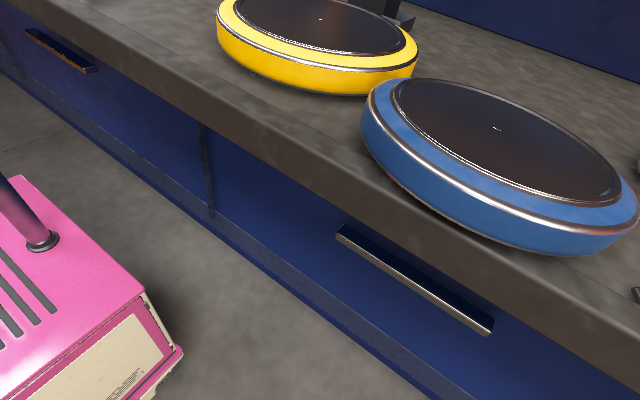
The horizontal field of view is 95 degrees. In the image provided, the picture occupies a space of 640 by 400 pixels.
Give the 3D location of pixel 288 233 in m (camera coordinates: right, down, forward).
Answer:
(-0.116, 0.123, 1.077)

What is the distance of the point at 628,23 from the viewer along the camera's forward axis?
1139 mm

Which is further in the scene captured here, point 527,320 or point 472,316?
point 472,316

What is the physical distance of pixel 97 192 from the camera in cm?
153.6

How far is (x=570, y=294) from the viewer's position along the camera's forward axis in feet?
1.20

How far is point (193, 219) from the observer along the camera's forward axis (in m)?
1.53

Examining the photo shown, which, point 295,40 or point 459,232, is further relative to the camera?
point 295,40

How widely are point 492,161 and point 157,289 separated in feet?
4.38

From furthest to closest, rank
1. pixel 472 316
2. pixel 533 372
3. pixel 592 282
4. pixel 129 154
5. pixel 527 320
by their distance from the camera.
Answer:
1. pixel 129 154
2. pixel 533 372
3. pixel 472 316
4. pixel 527 320
5. pixel 592 282

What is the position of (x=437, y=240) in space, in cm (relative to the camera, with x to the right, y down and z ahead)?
(17.2, 5.9, 42.9)

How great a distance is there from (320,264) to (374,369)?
516 millimetres

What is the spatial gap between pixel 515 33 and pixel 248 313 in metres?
1.73

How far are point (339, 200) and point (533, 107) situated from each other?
2.378ft

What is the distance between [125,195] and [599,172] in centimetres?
183.3

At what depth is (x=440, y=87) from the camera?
0.60 m

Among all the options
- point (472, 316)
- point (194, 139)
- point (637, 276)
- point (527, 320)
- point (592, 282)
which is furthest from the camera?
point (194, 139)

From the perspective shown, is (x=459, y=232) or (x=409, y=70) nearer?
(x=459, y=232)

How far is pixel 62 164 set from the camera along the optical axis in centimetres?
162.2

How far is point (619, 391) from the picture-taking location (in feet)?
2.14

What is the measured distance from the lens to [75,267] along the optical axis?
2.119 ft

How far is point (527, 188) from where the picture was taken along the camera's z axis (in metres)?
0.37

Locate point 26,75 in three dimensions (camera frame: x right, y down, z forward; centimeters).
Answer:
(-177.8, -75.4, 177.5)

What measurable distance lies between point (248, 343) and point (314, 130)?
99.7 centimetres
